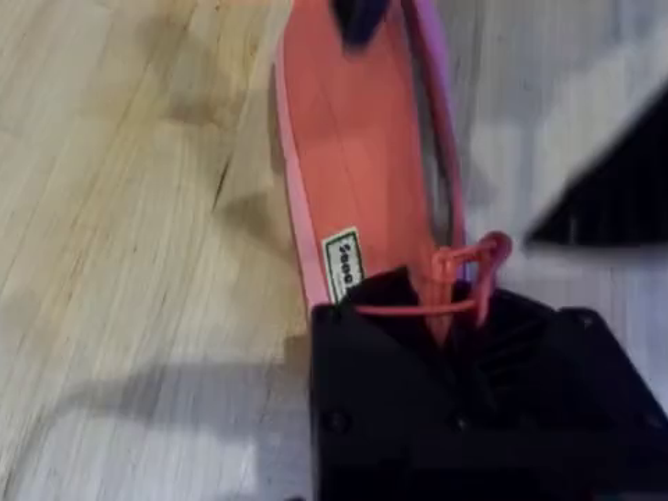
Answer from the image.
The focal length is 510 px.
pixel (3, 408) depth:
22.5 cm
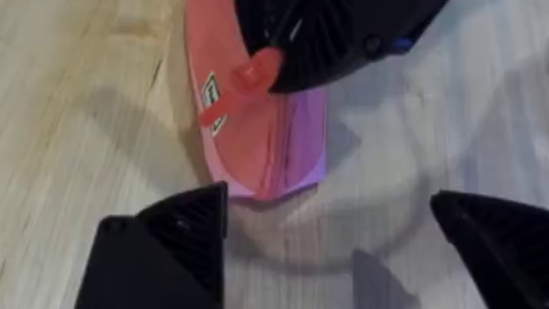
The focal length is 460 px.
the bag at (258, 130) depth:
24.7 cm
